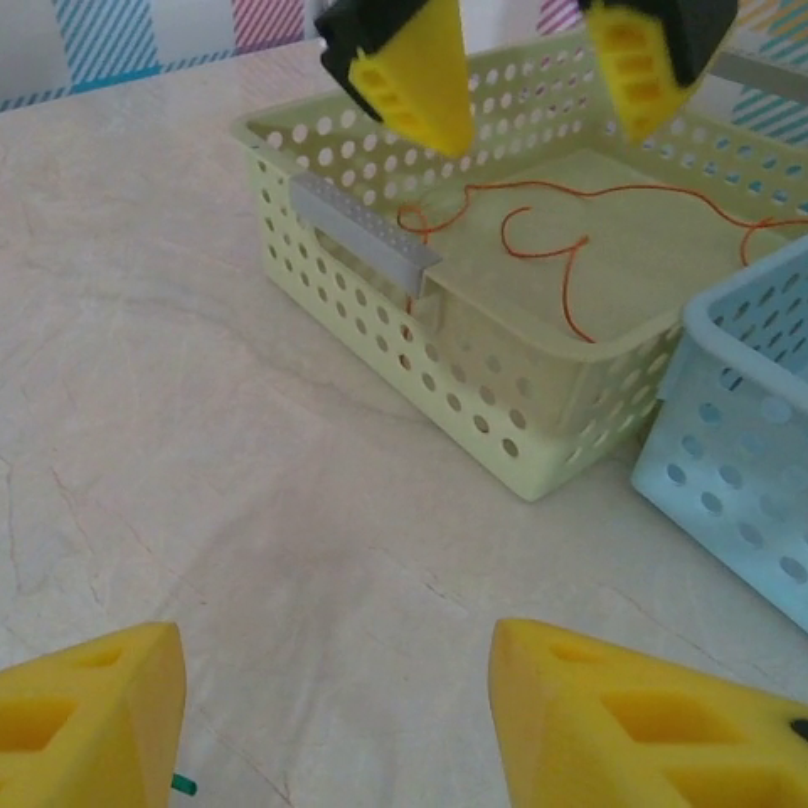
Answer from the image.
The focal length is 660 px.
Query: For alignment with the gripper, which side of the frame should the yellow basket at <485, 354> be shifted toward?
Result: Left
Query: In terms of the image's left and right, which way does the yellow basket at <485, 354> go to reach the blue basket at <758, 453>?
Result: Right
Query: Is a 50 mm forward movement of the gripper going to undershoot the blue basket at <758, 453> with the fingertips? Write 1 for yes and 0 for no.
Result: 1
